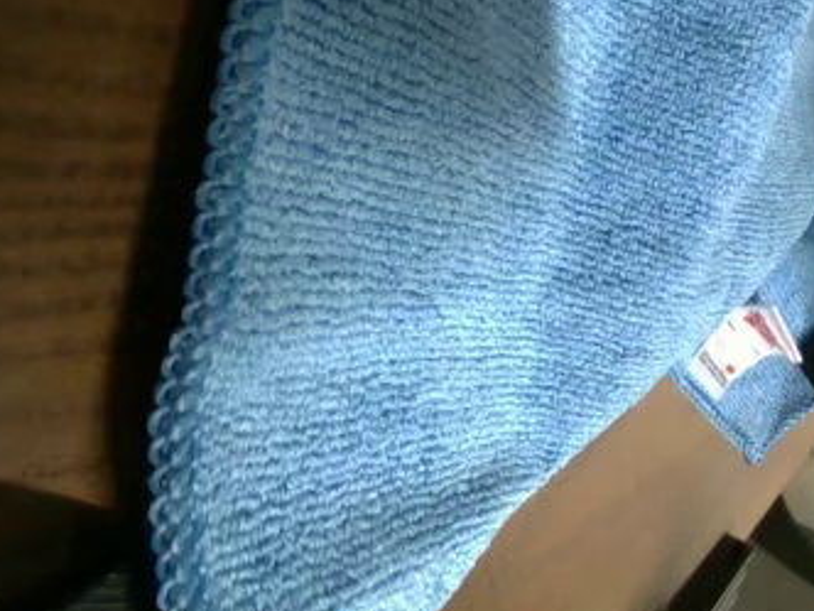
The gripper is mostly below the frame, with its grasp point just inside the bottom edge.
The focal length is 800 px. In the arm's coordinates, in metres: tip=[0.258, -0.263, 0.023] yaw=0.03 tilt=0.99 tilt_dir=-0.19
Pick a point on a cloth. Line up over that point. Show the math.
Cloth: pixel (567, 131)
Where the gripper would land: (351, 503)
Error right in the image ≈ 0.055 m
Error up in the image ≈ 0.031 m
Image right, in the arm's axes = (cos(yaw), sin(yaw)) = (cos(0.03), sin(0.03)) = (1.000, 0.030)
Image up, in the arm's axes = (-sin(yaw), cos(yaw)) = (-0.030, 1.000)
Move = error right * image right + error up * image up = 0.055 * (1.000, 0.030) + 0.031 * (-0.030, 1.000) = (0.054, 0.033) m
Target = tip + move = (0.258, -0.263) + (0.054, 0.033) = (0.312, -0.230) m
Length of the move = sqrt(0.054^2 + 0.033^2) = 0.063 m
Lined up to begin with (within 0.02 m)? 0.063 >= 0.02, so no
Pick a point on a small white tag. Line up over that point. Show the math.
Small white tag: pixel (751, 337)
Where the gripper would land: (351, 503)
Error right in the image ≈ 0.155 m
Error up in the image ≈ -0.070 m (measured in the arm's xy plane; from this camera angle, the point appears above the landing spot)
Image right, in the arm's axes = (cos(yaw), sin(yaw)) = (cos(0.03), sin(0.03)) = (1.000, 0.030)
Image up, in the arm's axes = (-sin(yaw), cos(yaw)) = (-0.030, 1.000)
Move = error right * image right + error up * image up = 0.155 * (1.000, 0.030) + (-0.070) * (-0.030, 1.000) = (0.157, -0.065) m
Target = tip + move = (0.258, -0.263) + (0.157, -0.065) = (0.415, -0.328) m
Length of the move = sqrt(0.157^2 + (-0.065)^2) = 0.170 m
Lined up to begin with (within 0.02 m)? 0.170 >= 0.02, so no
